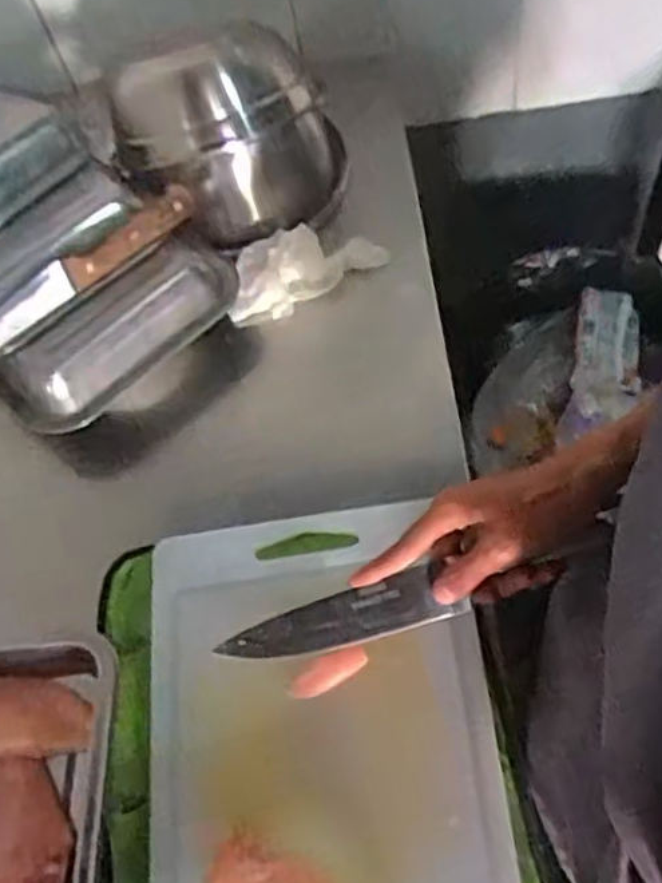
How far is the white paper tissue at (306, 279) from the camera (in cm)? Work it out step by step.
Edge pixels: (231, 322), (381, 246)
True size ≈ 15.6 cm
Size in pixels = sqrt((381 - 231)^2 + (322 - 246)^2) = 168 px
Focal length ≈ 820 px
Distance from the camera = focal length * true size / size in pixels = 820 * 15.6 / 168 = 76.1 cm
